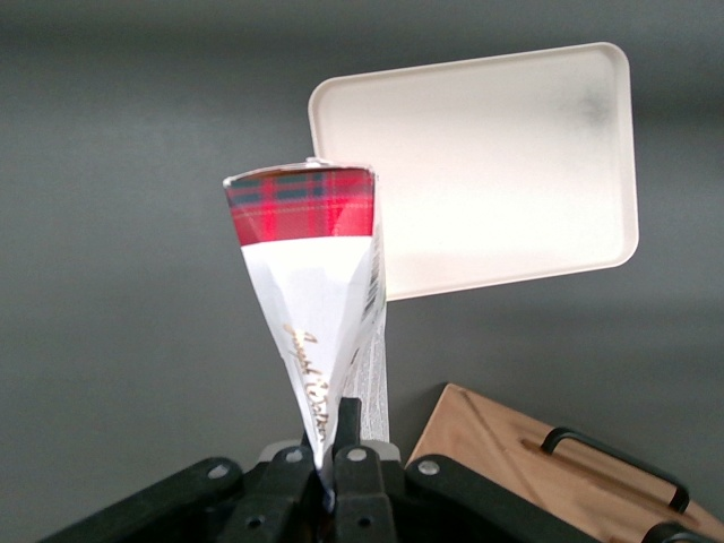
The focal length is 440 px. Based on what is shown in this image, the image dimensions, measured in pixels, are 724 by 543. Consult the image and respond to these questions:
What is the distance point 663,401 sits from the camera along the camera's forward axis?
1.898 ft

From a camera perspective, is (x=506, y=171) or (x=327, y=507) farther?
(x=506, y=171)

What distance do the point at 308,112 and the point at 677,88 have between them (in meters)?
0.442

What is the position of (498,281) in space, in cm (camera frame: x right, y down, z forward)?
(16.6, 0.5, 54.7)

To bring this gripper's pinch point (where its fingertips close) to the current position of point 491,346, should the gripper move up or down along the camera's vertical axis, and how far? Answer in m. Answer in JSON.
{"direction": "down", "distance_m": 0.036}

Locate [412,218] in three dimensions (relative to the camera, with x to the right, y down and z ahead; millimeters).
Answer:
(57, -71, 532)

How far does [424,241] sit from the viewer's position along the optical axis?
53.6cm

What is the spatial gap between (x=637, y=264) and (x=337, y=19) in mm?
471

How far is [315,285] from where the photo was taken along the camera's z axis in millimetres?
127

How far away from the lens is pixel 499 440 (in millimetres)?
488

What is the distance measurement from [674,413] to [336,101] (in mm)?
595

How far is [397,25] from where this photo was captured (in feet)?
1.651

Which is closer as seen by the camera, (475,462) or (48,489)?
(475,462)

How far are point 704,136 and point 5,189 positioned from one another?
0.838 m

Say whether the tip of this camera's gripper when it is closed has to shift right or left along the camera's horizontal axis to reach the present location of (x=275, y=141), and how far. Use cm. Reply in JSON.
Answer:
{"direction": "left", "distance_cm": 9.4}

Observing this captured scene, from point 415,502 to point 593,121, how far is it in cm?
55.1

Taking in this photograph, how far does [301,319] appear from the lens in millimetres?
125

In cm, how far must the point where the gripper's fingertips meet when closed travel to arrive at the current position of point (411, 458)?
44.6

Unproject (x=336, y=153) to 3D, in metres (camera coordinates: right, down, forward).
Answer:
(-0.034, -0.147, 0.519)

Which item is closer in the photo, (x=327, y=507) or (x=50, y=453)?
(x=327, y=507)

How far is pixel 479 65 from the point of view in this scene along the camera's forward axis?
20.09 inches

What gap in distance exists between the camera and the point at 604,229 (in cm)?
54.3

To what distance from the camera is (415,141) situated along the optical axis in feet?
1.706

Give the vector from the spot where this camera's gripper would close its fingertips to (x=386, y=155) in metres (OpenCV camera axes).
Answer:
(0.037, -0.197, 0.357)

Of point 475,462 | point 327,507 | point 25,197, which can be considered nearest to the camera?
point 327,507

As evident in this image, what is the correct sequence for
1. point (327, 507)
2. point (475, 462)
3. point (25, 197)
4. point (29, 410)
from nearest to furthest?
point (327, 507) < point (475, 462) < point (25, 197) < point (29, 410)

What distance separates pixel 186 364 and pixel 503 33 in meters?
0.554
